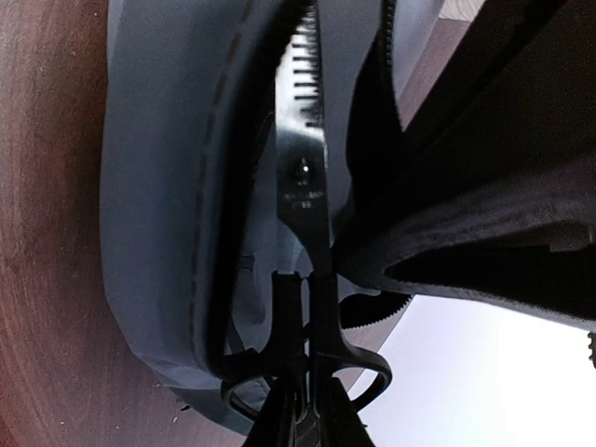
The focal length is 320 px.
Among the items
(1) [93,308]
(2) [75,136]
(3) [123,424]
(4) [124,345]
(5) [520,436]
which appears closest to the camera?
(2) [75,136]

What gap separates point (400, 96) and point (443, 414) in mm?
697

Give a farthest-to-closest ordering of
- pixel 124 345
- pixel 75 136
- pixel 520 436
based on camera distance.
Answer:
1. pixel 520 436
2. pixel 124 345
3. pixel 75 136

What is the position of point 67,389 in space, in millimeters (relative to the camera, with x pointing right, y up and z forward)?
(-155, -111, 147)

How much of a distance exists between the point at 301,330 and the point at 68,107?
0.382 feet

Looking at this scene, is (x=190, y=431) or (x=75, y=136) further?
(x=190, y=431)

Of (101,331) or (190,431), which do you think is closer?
(101,331)

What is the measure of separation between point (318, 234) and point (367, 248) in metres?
0.03

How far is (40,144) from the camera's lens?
3.59 inches

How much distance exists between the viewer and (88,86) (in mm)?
95

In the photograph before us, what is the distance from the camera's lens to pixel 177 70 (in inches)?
3.67

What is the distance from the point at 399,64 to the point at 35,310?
11.13 inches

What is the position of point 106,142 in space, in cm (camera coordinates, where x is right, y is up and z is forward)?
(-7.5, 3.1, 10.3)

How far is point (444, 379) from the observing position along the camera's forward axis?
0.60 metres

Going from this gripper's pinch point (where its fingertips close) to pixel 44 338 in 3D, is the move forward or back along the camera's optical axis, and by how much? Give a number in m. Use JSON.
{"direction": "forward", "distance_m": 0.032}

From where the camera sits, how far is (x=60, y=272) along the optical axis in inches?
4.71

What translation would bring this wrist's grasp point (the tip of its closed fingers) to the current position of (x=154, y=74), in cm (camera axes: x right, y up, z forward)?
(-5.3, 10.5, 0.1)

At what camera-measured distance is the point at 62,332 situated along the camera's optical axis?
132mm

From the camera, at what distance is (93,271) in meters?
0.13

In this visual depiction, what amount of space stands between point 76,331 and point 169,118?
13.3 centimetres

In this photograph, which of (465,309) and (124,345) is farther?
(465,309)

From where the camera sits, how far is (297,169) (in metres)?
0.08

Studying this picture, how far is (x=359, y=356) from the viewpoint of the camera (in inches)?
3.33

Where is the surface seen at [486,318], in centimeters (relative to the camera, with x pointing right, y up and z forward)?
(37.6, -19.8, 55.1)

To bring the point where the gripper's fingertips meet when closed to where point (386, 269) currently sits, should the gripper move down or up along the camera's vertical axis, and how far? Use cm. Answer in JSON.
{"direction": "up", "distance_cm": 4.3}

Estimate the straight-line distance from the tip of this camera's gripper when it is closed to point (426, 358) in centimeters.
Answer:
65.4

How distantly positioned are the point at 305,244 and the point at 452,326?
639 millimetres
